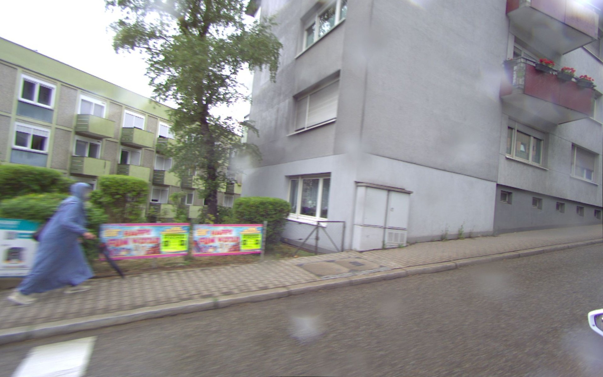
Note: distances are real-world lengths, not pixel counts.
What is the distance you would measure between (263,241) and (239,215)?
0.80m

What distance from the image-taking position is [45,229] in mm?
4081

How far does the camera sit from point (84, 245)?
4.34 meters

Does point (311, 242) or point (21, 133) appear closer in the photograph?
point (311, 242)

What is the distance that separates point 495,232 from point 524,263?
415cm

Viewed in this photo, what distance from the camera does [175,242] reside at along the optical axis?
574 cm

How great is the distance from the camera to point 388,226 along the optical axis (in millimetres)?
7816

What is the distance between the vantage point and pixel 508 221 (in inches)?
444

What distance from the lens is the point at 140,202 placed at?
6888 mm

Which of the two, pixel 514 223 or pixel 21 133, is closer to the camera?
pixel 514 223

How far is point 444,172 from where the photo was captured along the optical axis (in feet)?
30.3

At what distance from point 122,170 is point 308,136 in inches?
774

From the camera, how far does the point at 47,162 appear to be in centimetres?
1975

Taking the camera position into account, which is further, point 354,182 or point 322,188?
point 322,188

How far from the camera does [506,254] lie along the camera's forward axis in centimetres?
777

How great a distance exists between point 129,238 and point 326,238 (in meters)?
4.70

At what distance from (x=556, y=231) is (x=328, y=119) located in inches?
373

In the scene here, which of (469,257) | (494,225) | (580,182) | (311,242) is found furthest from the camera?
(580,182)

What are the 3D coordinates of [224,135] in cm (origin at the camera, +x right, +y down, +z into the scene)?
(-272, -182, 1059)

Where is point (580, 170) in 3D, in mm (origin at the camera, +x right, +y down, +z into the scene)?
(12977, -911, 14511)

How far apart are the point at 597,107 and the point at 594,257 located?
11.5 m

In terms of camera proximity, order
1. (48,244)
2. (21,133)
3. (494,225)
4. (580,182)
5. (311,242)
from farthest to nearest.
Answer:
(21,133), (580,182), (494,225), (311,242), (48,244)

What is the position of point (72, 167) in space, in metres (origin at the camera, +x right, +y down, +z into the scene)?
(-15.47, -1.50, 20.69)
